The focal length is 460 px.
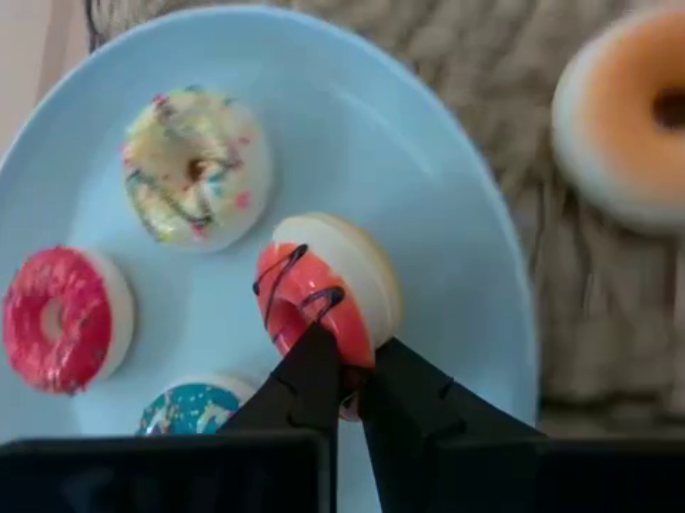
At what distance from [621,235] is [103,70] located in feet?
0.534

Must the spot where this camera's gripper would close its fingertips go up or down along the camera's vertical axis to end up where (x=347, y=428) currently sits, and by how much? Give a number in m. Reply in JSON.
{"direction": "down", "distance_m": 0.027}

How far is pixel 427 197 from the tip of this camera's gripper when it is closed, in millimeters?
42

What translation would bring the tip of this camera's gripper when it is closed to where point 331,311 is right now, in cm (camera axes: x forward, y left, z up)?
(-1.7, 0.5, 0.9)

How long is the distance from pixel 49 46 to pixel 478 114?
0.582ft

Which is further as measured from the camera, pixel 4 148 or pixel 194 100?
pixel 4 148

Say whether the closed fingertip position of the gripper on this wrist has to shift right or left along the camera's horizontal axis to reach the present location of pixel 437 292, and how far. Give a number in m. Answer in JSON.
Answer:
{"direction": "right", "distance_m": 0.022}

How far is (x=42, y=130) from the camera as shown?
156 mm

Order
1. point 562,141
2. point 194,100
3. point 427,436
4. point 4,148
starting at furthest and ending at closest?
1. point 4,148
2. point 194,100
3. point 562,141
4. point 427,436

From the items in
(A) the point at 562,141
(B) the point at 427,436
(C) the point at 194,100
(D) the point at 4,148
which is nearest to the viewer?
(B) the point at 427,436

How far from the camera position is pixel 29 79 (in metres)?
0.188

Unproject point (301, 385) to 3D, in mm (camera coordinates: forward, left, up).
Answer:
(72, 7, -20)

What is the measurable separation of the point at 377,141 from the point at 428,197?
0.021m

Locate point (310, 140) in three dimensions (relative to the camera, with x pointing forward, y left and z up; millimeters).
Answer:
(136, 10, 34)

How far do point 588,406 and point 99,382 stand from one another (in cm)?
15.2

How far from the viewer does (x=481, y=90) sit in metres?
0.131

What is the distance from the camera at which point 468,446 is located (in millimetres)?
53

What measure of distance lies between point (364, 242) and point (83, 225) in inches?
4.61

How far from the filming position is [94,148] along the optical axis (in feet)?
0.520

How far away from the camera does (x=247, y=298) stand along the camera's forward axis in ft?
0.469

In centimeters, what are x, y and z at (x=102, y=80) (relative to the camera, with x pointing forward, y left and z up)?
(15.1, 8.2, 6.0)

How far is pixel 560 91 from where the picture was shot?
0.108 m

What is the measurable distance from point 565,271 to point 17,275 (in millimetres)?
173

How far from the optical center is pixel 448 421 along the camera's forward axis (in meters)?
0.063

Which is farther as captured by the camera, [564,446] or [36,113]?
[36,113]

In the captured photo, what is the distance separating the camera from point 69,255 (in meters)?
0.147

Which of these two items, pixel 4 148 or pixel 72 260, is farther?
pixel 4 148
